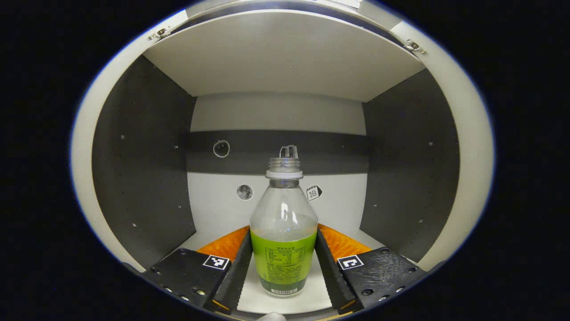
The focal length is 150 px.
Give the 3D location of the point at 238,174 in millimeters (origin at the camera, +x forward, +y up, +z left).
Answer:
(311, -29, 111)

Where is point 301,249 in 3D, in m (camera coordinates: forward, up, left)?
(0.094, -0.077, -0.011)

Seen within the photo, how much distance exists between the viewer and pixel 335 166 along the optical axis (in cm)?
33.8

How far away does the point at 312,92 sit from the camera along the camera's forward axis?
0.312 meters

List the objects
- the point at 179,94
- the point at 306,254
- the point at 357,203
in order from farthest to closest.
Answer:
1. the point at 357,203
2. the point at 179,94
3. the point at 306,254

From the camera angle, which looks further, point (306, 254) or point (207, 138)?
point (207, 138)

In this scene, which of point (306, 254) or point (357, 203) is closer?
point (306, 254)

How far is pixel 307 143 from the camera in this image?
32.7cm

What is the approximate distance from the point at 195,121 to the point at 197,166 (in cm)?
12.9

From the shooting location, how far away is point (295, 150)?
0.325m

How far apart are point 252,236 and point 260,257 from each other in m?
0.024

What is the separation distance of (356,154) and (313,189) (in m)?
0.152

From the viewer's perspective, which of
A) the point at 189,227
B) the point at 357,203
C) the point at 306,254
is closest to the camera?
the point at 306,254

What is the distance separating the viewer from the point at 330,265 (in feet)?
0.216

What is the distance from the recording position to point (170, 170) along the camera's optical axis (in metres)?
0.226

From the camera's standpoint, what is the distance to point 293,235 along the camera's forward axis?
9.3cm

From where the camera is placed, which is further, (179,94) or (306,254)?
(179,94)

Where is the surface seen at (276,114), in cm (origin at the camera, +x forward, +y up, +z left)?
(31.9, 12.8, 2.7)

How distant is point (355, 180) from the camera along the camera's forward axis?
1.137ft

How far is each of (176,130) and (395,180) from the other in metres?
0.491

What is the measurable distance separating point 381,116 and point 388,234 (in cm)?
32.2

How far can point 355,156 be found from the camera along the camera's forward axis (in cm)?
34.3

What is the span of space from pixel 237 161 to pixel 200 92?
8.84 inches
